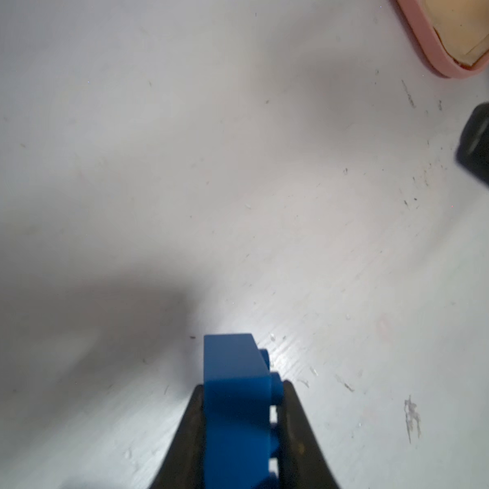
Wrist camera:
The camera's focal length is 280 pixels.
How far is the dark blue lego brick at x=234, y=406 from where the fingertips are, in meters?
0.016 m
